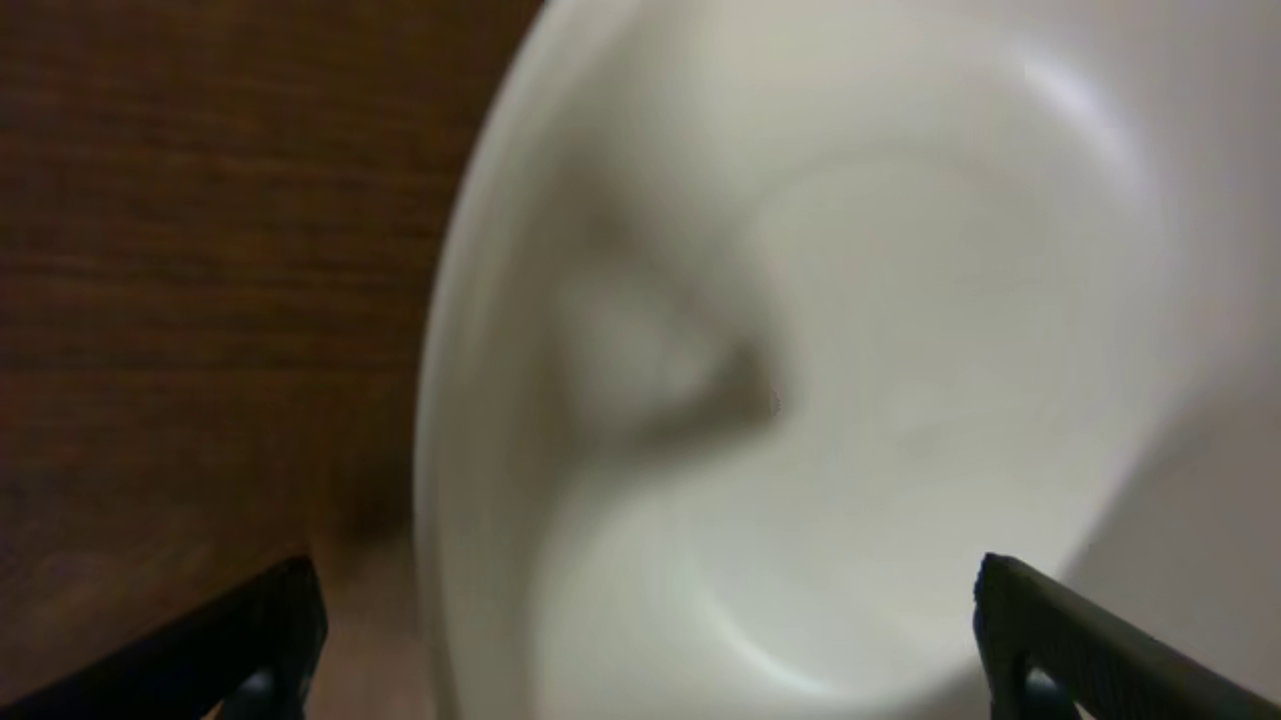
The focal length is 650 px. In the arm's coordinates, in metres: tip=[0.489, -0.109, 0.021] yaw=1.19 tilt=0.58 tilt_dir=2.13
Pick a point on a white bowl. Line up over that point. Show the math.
White bowl: pixel (855, 303)
Where the gripper would land: (582, 550)
Gap right in the image ≈ 0.060 m
Gap up in the image ≈ 0.048 m
Image right, in the arm's axes = (cos(yaw), sin(yaw)) = (cos(1.19), sin(1.19)) = (0.372, 0.928)
Image up, in the arm's axes = (-sin(yaw), cos(yaw)) = (-0.928, 0.372)
Move = gap right × image right + gap up × image up = 0.060 × (0.372, 0.928) + 0.048 × (-0.928, 0.372) = (-0.022, 0.074) m
Target = tip + move = (0.489, -0.109) + (-0.022, 0.074) = (0.467, -0.035) m
Distance to move = √((-0.022)² + 0.074²) = 0.077 m
Already lined up (within 0.02 m)? 0.077 ≥ 0.02, so no
